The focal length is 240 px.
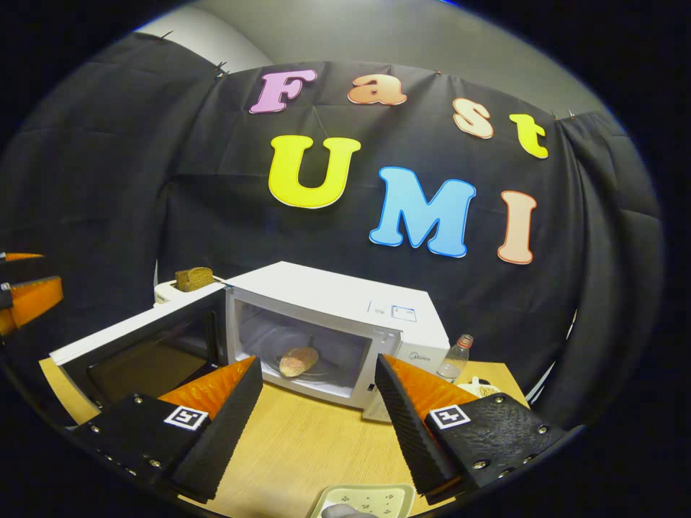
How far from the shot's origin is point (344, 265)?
788 mm

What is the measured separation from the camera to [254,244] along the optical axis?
0.81m

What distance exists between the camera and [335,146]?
74.8 centimetres

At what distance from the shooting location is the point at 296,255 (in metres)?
0.80

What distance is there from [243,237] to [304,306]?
58.4 cm

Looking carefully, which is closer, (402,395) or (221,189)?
(402,395)

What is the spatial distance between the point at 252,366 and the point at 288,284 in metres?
0.35

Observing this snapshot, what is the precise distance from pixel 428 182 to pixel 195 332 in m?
0.81

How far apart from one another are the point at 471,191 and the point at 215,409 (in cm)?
89.3

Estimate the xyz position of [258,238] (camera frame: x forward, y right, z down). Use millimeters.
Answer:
(810, -318, -88)

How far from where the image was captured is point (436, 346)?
11.69 inches

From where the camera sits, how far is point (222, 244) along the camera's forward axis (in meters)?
0.83

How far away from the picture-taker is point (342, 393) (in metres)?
0.38

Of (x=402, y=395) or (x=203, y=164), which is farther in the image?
(x=203, y=164)

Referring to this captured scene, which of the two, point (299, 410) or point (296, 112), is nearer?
point (299, 410)

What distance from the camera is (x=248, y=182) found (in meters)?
0.79

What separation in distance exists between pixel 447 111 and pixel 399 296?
84.5cm

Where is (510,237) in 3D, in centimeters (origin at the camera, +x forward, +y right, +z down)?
(69.7, 61.6, -9.1)

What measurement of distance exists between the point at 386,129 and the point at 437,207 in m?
0.37

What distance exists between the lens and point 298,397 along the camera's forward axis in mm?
391

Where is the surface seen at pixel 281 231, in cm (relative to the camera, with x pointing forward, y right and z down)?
(79.9, -22.5, -11.3)

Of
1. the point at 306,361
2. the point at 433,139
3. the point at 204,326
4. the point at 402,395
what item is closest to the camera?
the point at 402,395

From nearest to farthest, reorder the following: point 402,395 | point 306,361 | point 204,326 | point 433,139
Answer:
point 402,395
point 204,326
point 306,361
point 433,139
